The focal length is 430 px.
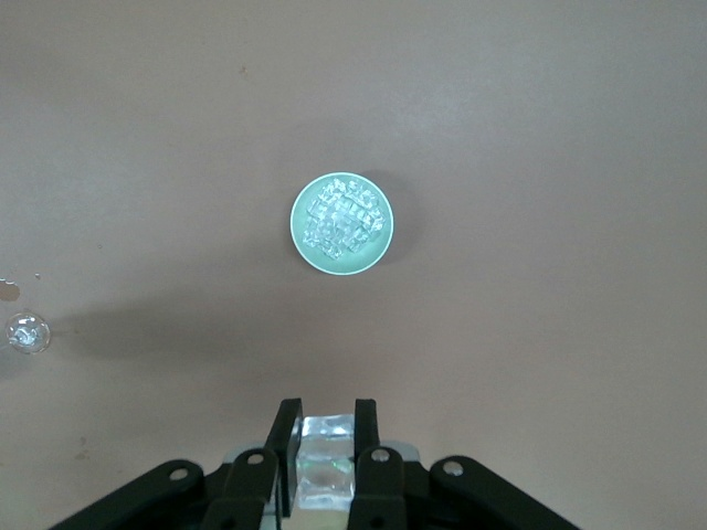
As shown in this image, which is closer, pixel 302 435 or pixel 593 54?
pixel 302 435

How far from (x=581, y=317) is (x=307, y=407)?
0.435 m

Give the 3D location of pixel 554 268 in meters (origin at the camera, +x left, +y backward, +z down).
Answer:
(-0.280, -0.602, 0.003)

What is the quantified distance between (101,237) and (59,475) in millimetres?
441

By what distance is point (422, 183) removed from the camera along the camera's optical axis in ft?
1.925

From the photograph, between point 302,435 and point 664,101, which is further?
point 664,101

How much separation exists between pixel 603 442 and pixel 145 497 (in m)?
0.744

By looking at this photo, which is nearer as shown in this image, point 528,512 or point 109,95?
point 528,512

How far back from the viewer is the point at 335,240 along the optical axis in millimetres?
581

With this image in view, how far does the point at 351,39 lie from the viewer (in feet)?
1.801

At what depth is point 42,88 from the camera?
0.586 metres

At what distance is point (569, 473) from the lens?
0.677 metres

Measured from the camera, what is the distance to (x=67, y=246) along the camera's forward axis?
0.637 metres

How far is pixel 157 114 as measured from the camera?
58.5 cm

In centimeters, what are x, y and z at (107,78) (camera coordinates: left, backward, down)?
(33.9, -57.8, -25.7)

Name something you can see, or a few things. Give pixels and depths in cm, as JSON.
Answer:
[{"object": "green bowl", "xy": [341, 224], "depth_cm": 57.6}]

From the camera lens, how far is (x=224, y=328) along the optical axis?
653 mm

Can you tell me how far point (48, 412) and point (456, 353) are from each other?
0.679 meters
